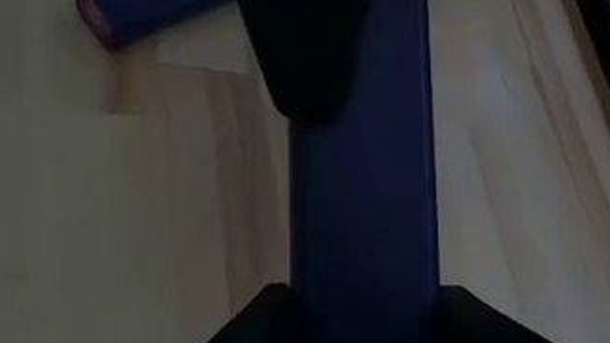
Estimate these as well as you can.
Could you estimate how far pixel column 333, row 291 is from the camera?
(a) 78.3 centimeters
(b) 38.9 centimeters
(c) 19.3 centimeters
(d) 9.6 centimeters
d
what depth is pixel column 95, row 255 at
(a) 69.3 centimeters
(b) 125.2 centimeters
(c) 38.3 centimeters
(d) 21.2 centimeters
d
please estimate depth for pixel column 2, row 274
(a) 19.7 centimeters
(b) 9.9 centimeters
a
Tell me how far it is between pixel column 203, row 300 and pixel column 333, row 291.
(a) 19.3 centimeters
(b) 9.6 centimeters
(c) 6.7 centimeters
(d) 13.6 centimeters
d
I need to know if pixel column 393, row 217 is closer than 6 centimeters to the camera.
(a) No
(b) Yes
a
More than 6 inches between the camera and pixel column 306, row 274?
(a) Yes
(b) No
b
